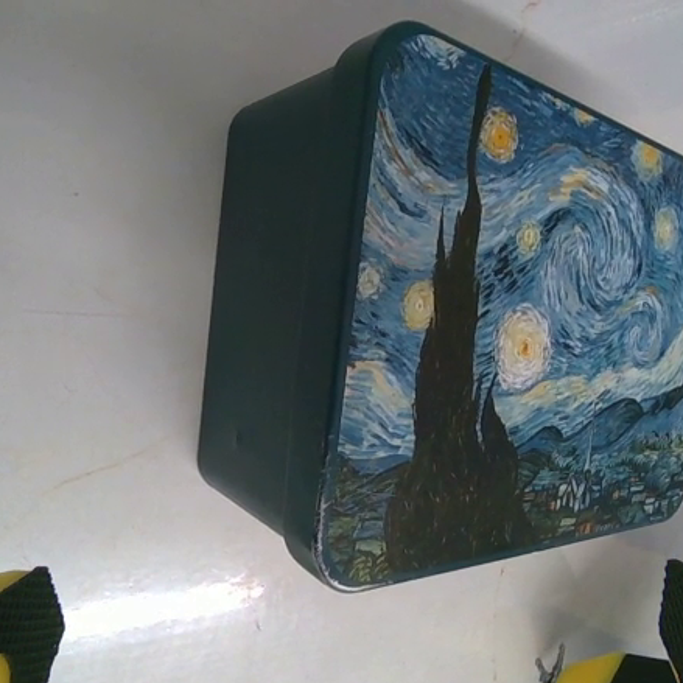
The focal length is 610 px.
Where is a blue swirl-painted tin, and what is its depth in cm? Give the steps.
Position in the image: (531, 296)
Endpoints: (442, 573), (491, 61)
Apparent span = √((491 - 442)² + (573 - 61)²) = 514 px
Actual span ≈ 12.7 cm
Distance from the camera = focal length × actual span / apparent span = 610 × 12.7 / 514 = 15.1 cm
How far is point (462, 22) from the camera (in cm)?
23.3
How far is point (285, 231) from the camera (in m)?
0.153
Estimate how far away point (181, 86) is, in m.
0.176
